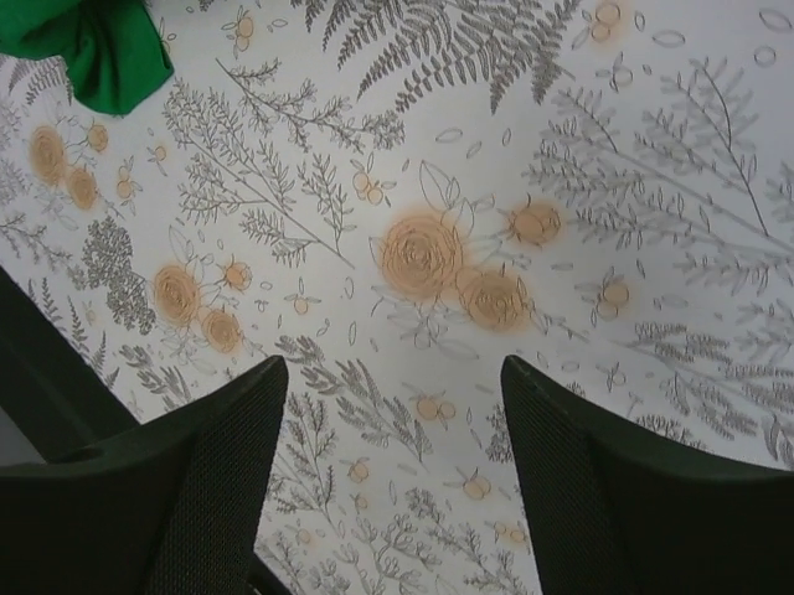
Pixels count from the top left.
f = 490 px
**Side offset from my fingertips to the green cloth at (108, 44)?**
left 17.1 centimeters

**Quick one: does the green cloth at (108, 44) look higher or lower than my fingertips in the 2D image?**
higher

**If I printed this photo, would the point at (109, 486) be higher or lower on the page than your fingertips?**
lower

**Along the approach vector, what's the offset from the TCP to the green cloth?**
roughly 21.9 centimeters

